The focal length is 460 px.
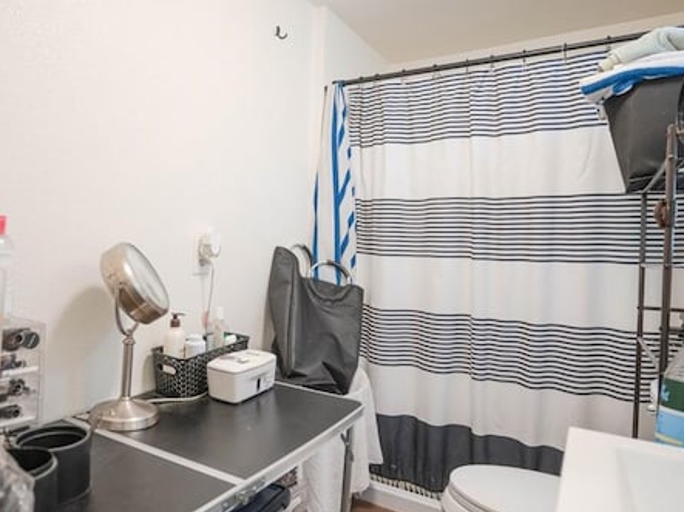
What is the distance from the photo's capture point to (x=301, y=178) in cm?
215

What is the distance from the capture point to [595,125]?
1879 mm

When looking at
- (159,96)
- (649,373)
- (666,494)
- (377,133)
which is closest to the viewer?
(666,494)

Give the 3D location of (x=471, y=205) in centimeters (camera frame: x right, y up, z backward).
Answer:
(54, 21, -207)

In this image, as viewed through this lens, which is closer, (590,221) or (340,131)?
(590,221)

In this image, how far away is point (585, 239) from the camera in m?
1.89

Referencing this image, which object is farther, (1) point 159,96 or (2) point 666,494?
(1) point 159,96

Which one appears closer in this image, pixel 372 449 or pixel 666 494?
pixel 666 494

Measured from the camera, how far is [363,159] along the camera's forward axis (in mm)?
2240

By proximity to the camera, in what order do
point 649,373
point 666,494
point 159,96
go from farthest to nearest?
point 649,373, point 159,96, point 666,494

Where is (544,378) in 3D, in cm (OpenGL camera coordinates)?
(78, -48, -195)

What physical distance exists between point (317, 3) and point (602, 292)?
5.59ft

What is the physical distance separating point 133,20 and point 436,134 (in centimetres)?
133

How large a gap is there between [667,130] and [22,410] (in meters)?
1.52

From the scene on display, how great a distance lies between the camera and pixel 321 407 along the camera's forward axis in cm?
135

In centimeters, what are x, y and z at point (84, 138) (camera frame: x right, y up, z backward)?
(-67, 31, -112)

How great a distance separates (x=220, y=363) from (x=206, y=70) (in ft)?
3.18

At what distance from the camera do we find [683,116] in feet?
3.72

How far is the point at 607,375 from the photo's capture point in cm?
187

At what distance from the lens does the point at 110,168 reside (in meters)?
1.20

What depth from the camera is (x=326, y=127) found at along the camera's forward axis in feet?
7.31

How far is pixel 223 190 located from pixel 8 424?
1009 millimetres

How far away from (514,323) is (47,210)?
174 centimetres
